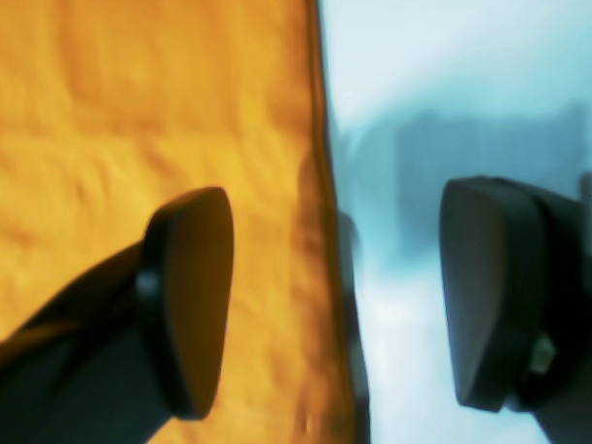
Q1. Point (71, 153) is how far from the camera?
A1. It's about 16.9 centimeters away.

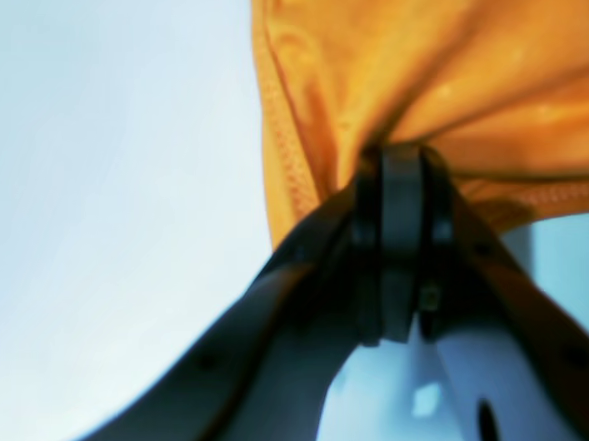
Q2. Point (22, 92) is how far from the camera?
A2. It's about 16.1 centimeters away.

